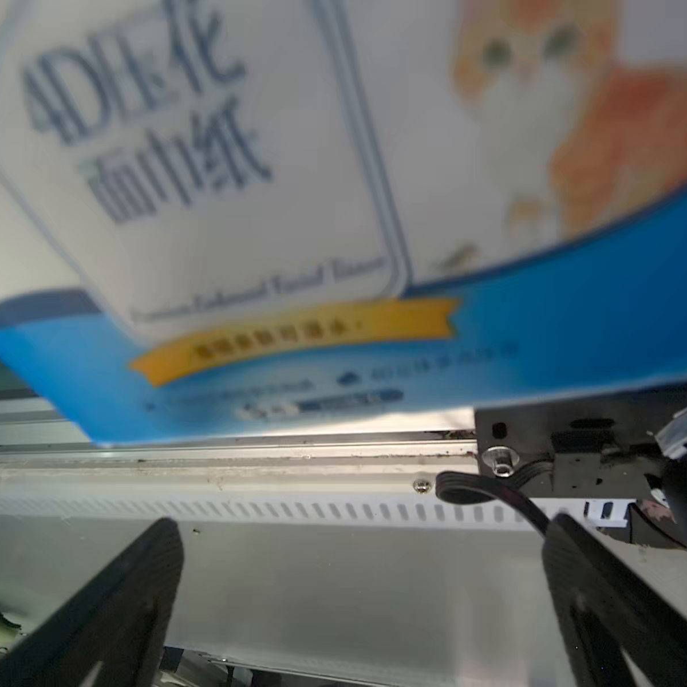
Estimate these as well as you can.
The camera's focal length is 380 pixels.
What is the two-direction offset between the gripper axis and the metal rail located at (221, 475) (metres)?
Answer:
Go 0.082 metres left and 0.091 metres down.
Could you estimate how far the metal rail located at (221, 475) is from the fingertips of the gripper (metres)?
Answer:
0.162 metres away.
